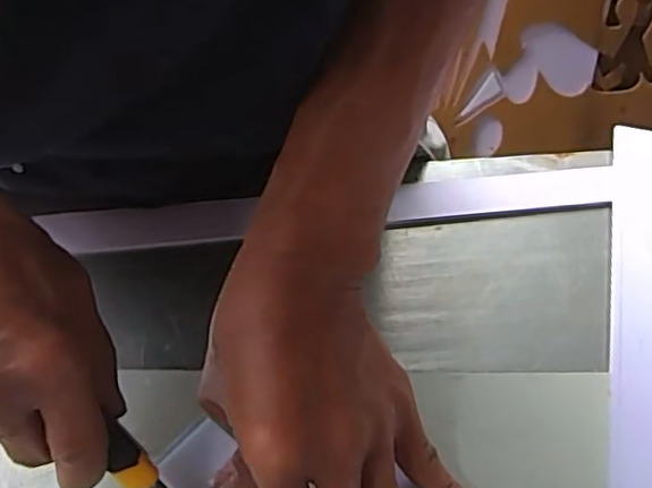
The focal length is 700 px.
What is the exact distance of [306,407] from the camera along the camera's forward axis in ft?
0.878

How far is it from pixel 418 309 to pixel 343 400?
0.122m

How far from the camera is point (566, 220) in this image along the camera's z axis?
1.382 feet

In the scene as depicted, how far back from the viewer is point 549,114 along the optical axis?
3.853 ft

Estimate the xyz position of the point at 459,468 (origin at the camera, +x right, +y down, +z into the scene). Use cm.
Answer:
(6.6, 11.0, 32.8)

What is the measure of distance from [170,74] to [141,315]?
156mm

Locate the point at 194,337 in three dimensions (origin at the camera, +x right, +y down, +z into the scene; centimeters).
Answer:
(-7.0, 5.2, 38.0)

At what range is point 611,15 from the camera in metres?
1.097

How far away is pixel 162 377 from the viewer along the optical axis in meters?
0.362

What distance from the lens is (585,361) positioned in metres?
0.360

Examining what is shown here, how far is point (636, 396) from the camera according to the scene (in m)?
0.345

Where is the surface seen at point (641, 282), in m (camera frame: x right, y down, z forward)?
(0.180, 0.023, 0.384)

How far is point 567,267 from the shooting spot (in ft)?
1.313

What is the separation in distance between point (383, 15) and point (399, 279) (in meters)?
0.167

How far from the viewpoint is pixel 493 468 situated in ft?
1.077
